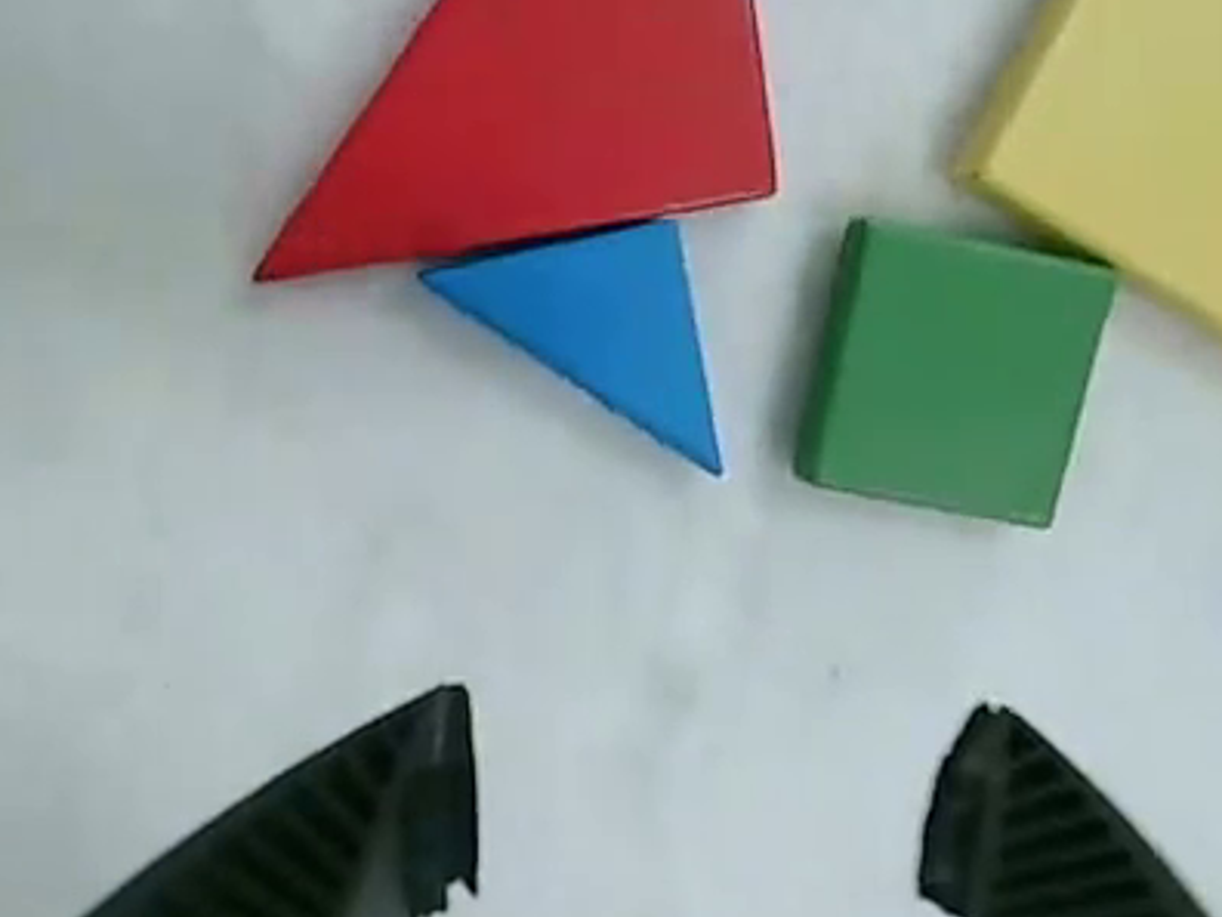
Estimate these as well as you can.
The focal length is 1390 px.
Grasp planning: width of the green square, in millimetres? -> 38 mm
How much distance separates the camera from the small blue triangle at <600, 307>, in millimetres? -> 187 mm
